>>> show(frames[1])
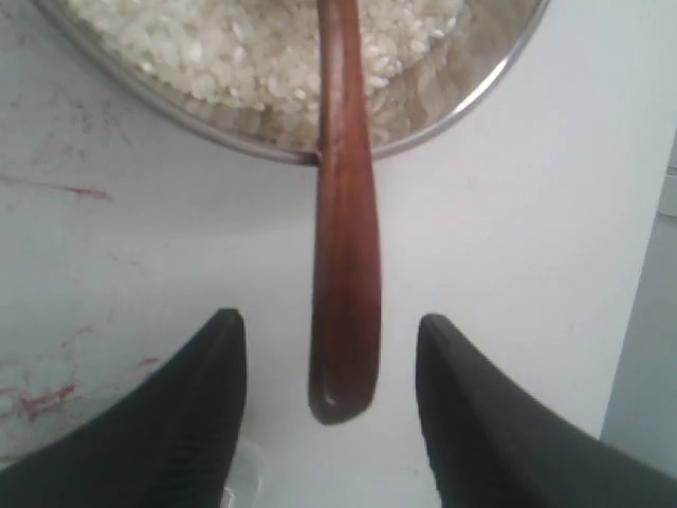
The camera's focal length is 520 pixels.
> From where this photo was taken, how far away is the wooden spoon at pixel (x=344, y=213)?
about 109 mm
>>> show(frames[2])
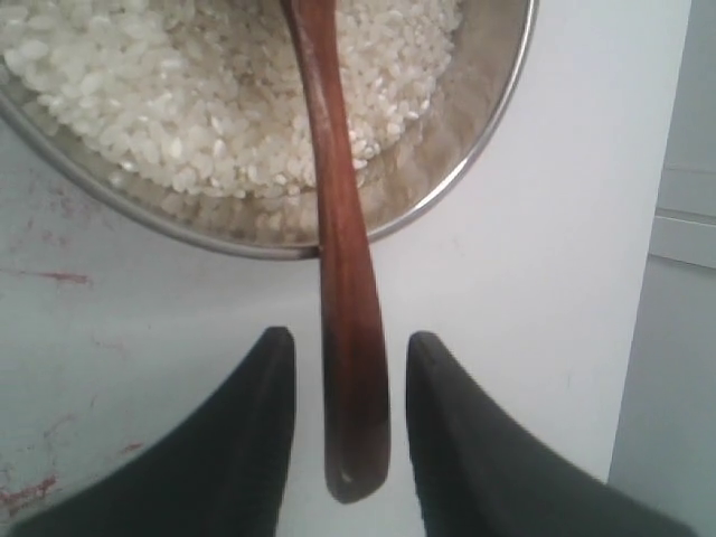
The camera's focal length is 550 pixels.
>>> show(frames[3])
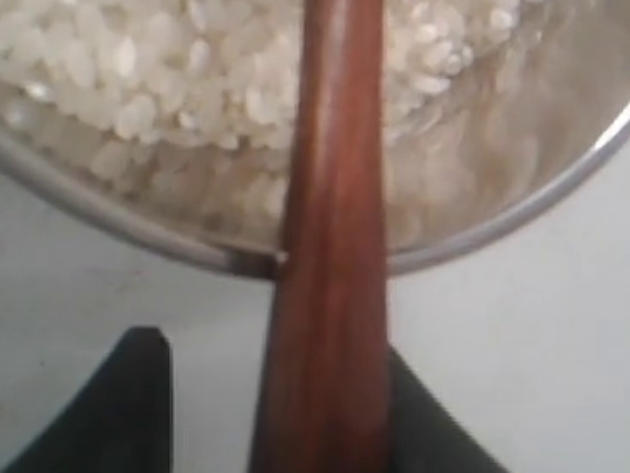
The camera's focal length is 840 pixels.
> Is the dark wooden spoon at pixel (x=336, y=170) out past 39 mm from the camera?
yep
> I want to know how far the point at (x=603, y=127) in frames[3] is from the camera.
about 115 mm
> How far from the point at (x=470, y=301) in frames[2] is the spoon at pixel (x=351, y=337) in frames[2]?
about 171 mm
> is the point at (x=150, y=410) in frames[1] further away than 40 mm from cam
yep
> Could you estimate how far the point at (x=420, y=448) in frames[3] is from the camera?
about 89 mm
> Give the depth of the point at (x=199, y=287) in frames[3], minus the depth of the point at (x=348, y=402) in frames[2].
62 mm
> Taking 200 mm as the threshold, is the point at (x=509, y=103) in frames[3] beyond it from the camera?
nope
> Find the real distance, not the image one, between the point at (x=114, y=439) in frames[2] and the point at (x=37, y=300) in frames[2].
about 48 mm
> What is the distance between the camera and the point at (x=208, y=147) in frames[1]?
about 165 mm
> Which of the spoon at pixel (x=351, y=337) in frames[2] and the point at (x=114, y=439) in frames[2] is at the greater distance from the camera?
the point at (x=114, y=439) in frames[2]
